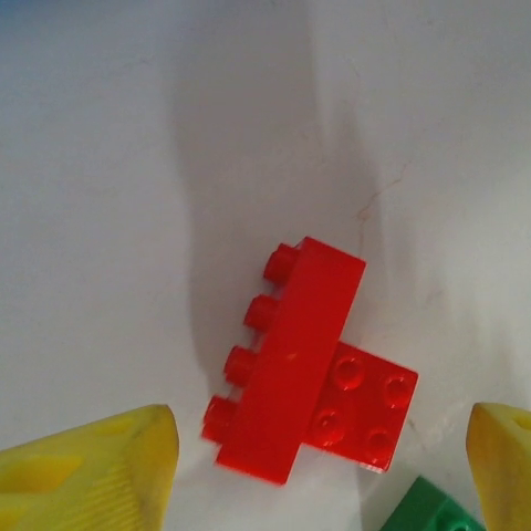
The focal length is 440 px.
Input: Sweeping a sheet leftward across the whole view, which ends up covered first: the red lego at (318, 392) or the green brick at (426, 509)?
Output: the green brick
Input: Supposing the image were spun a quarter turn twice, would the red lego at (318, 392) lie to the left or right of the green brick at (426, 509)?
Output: right
